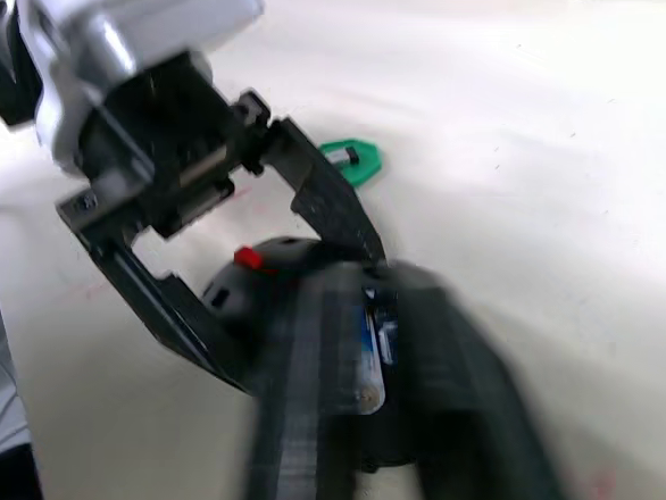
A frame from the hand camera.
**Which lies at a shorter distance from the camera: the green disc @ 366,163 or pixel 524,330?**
Pixel 524,330

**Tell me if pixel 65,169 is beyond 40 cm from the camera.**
Nope

